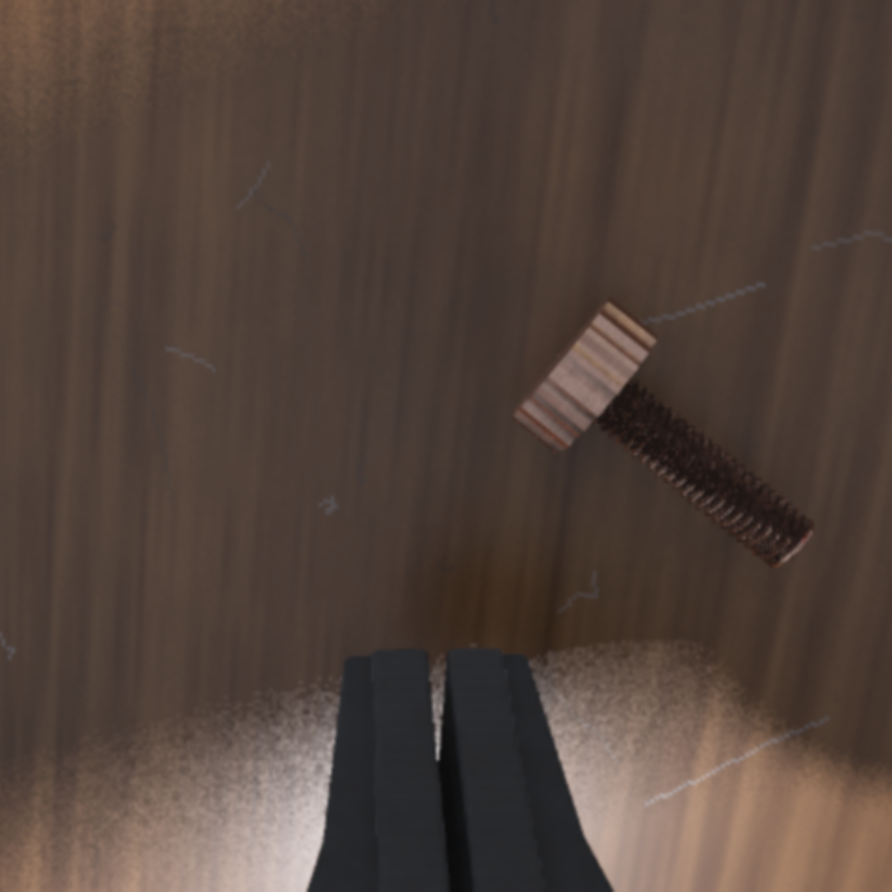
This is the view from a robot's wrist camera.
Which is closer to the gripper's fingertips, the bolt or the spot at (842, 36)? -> the bolt
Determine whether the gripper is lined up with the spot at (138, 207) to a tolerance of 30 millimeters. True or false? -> false
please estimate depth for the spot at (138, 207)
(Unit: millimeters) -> 133 millimeters
